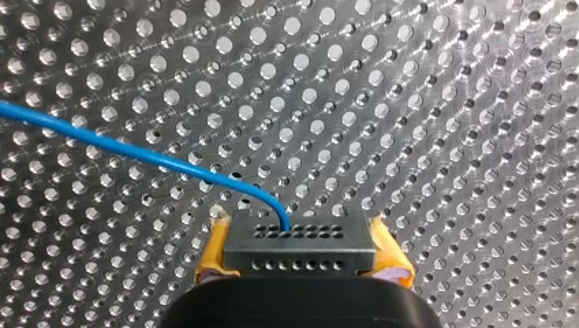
In this image, the depth of the dark perforated block at 301,246 is roughly 11.0 cm.
Going straight from the perforated table at 444,103 to point 548,123 covers 6.6 cm.
Along the optical axis, point 535,217 lies beyond point 124,26 by 4.8 cm.
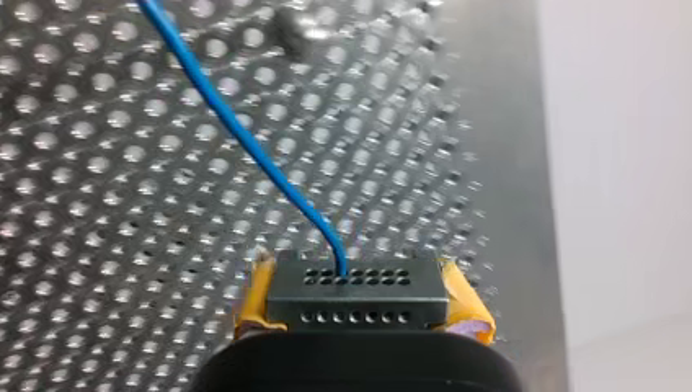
In this image, the depth of the black perforated block at 358,296 is roughly 11.0 cm.
Going straight from point 403,253 to the black perforated block at 358,296 covers 21.1 cm.
